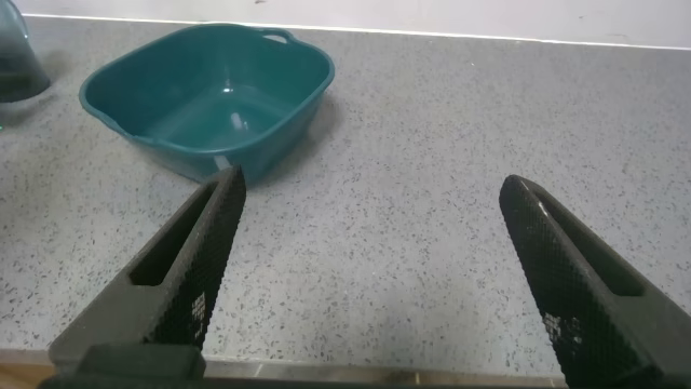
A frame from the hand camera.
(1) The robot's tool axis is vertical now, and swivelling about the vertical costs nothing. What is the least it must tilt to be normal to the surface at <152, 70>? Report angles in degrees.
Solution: Roughly 72 deg.
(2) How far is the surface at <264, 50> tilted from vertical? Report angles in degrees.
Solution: Roughly 12 deg.
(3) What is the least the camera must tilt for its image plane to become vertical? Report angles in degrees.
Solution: Roughly 47 deg.
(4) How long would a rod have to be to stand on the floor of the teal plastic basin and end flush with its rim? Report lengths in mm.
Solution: Roughly 83 millimeters.
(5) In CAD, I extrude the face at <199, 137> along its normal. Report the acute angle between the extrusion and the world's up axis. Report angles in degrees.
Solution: Roughly 10 deg.
